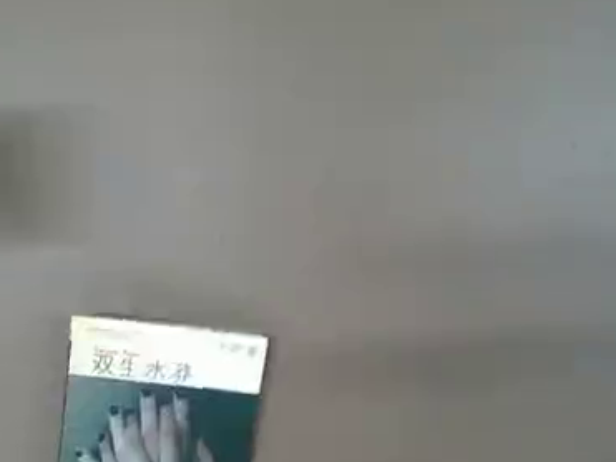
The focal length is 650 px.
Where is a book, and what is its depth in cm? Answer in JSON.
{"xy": [160, 398], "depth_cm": 55.3}
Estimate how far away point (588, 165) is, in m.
0.527
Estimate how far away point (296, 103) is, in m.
0.528
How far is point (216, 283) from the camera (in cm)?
56.0
